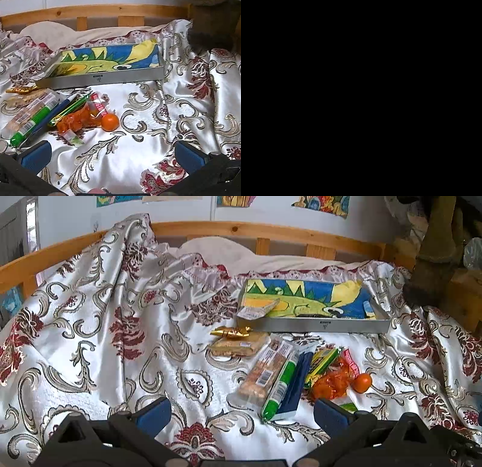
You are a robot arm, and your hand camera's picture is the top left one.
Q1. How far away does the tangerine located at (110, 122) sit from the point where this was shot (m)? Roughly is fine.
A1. 0.34 m.

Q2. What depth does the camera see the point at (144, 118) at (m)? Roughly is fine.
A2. 0.36 m.

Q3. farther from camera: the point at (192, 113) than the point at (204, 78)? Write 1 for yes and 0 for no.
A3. 0

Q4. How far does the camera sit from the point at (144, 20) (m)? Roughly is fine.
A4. 0.81 m.

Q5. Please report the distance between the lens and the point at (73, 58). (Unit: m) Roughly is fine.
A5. 0.68 m.

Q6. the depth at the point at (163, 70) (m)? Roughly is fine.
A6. 0.46 m.

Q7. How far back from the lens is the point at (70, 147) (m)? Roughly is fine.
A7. 0.30 m.

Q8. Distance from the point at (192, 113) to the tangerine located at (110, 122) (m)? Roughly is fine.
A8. 0.17 m.

